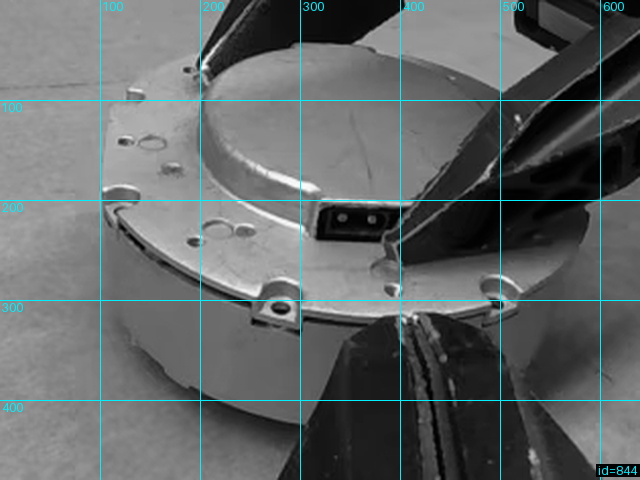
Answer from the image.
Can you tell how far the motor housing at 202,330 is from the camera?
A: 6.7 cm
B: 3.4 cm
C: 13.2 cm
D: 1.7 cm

C

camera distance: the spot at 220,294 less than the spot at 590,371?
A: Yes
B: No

A

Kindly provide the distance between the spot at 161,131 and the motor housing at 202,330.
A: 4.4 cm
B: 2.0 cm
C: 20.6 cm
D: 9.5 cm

A

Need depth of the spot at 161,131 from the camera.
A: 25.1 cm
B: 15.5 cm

B

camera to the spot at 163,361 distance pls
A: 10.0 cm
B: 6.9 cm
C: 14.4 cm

C

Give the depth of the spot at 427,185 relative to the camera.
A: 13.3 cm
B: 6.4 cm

A

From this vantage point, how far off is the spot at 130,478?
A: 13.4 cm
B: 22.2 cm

A

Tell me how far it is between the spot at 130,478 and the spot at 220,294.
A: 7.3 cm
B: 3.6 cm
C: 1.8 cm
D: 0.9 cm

B

